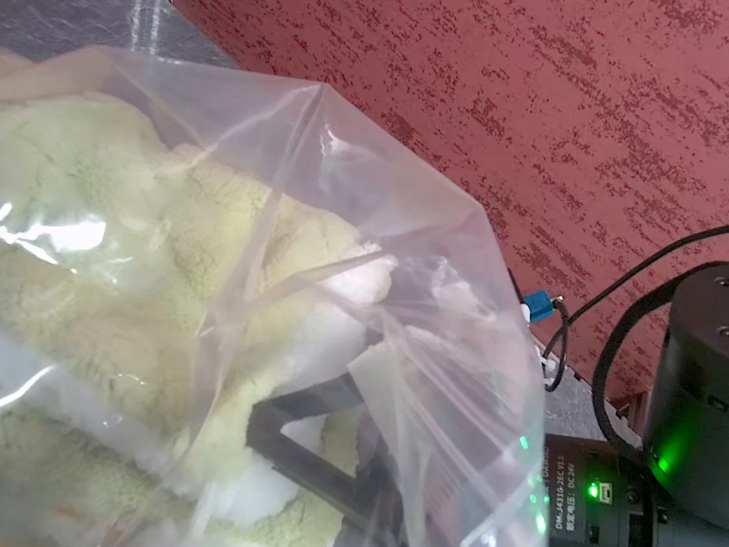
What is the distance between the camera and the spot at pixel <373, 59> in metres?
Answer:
0.522
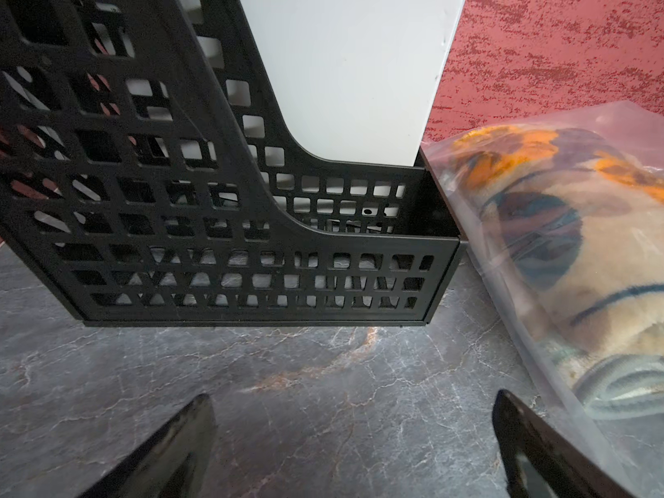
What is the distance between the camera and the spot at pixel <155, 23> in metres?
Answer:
0.100
